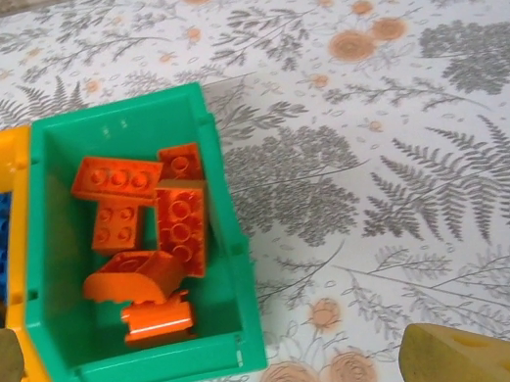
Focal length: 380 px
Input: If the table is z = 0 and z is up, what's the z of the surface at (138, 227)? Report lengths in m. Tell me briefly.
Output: Measured up from the table, the surface at (138, 227) is at 0.019 meters.
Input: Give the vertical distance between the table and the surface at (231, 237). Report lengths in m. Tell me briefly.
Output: Relative to the table, the height of the surface at (231, 237) is 0.078 meters.
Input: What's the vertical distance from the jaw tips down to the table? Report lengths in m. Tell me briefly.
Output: To bring its tips level with the table, the hand must descend 0.171 meters.
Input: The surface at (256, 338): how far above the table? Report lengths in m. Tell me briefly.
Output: Relative to the table, the height of the surface at (256, 338) is 0.048 meters.
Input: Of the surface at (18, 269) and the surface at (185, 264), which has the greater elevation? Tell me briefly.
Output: The one that's higher is the surface at (18, 269).
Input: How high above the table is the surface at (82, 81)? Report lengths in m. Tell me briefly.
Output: The surface at (82, 81) is 0.000 meters above the table.
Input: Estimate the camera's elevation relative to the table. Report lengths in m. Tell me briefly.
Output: The lens's height over the table is 0.270 meters.
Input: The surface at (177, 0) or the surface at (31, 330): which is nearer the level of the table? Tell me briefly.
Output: Of the surface at (177, 0) and the surface at (31, 330), the surface at (177, 0) is lower.
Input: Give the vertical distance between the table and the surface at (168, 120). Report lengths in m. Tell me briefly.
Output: Relative to the table, the height of the surface at (168, 120) is 0.060 meters.
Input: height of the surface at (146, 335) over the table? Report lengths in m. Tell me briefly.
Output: The surface at (146, 335) is 0.031 meters above the table.
